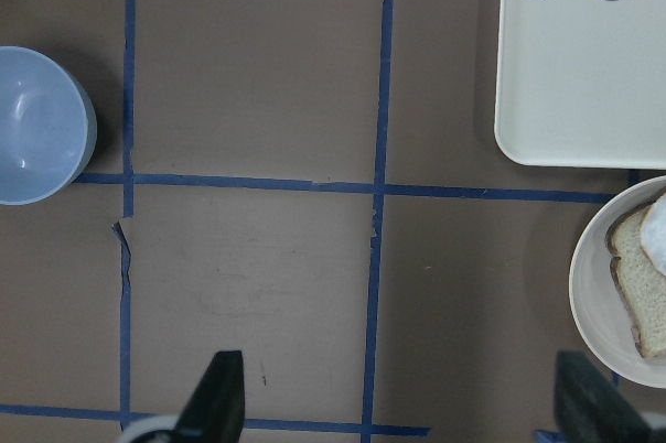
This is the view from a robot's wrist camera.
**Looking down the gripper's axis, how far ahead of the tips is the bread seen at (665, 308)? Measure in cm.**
30.6 cm.

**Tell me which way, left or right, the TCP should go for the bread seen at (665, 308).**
Right.

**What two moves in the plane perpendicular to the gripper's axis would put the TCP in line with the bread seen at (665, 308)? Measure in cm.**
Right: 27.3 cm / down: 9.6 cm.

